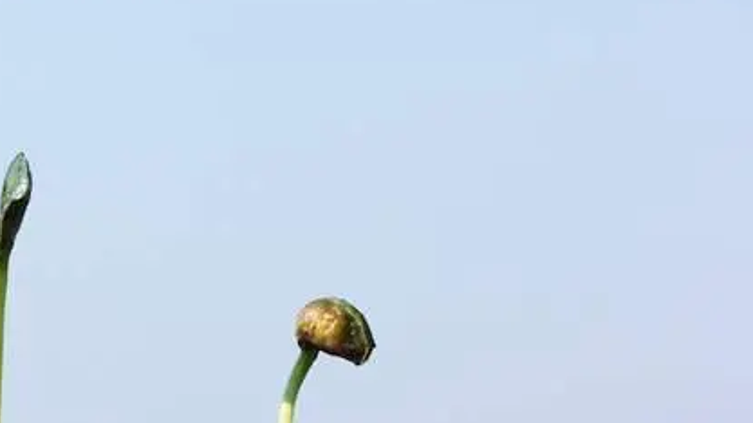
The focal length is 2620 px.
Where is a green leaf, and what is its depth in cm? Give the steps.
Pixel: (15, 199)
Edge pixels: (6, 250), (22, 154)
Apparent span = √((22 − 6)² + (250 − 154)²) = 97 px
True span ≈ 1.5 cm
Depth = focal length × true span ÷ apparent span = 2620 × 1.5 ÷ 97 = 40.5 cm
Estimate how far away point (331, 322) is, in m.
0.396
